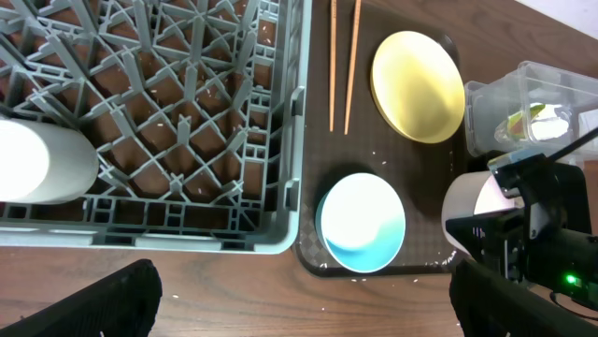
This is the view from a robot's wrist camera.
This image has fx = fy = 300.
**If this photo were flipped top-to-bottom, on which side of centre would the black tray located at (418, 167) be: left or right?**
Right

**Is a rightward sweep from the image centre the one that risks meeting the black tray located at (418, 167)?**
Yes

